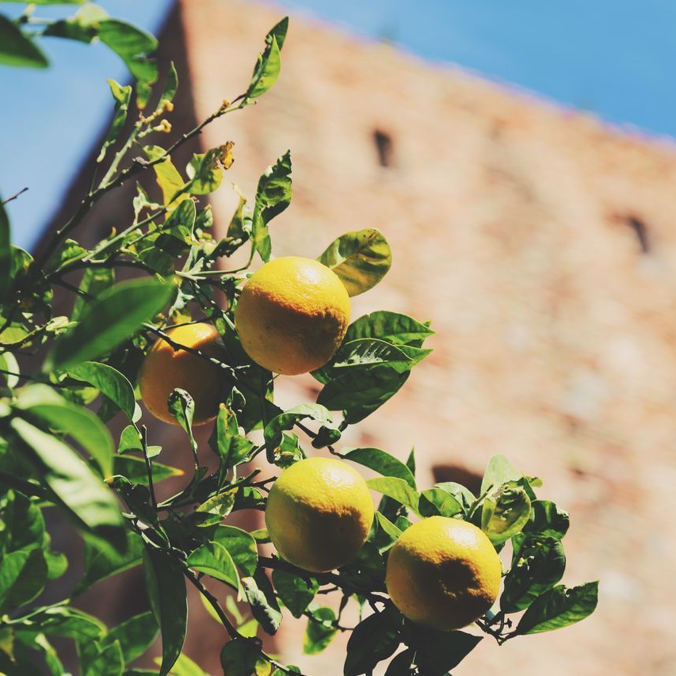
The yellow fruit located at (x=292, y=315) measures 7.0 cm across.
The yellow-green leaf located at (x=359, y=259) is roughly 3.9 cm across.
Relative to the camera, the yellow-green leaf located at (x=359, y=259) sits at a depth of 89.5 cm.
